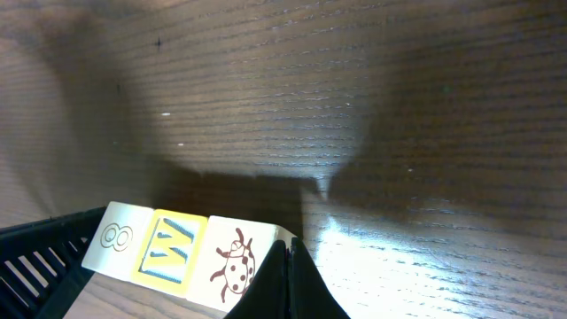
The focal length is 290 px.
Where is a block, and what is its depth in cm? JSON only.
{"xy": [109, 260], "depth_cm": 12.1}
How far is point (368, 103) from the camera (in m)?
0.105
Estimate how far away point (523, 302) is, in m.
0.093
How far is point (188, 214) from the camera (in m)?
0.112
